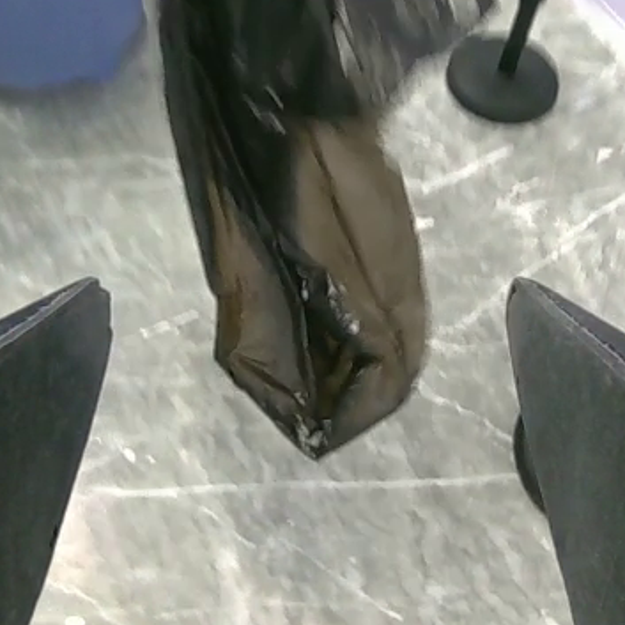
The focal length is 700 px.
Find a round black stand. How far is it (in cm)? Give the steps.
Position in the image: (521, 94)
Opposite edges: (447, 69), (557, 94)
Size in pixels = √((557 − 447)² + (94 − 69)²) = 113 px
Real size ≈ 11.0 cm
Distance = focal length × real size / size in pixels = 700 × 11.0 / 113 = 68.1 cm
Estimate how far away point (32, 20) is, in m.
0.566
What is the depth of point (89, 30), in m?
0.611
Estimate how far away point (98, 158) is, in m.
0.628
